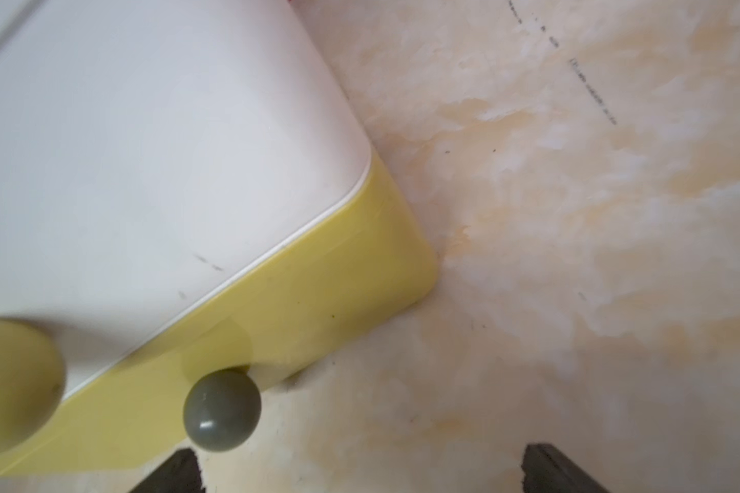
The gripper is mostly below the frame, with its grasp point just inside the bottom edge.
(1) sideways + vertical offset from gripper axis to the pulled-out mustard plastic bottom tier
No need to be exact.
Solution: left by 1 mm and up by 41 mm
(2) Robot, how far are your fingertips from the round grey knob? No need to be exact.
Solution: 61 mm
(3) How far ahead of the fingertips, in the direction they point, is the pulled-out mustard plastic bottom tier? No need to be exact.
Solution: 39 mm
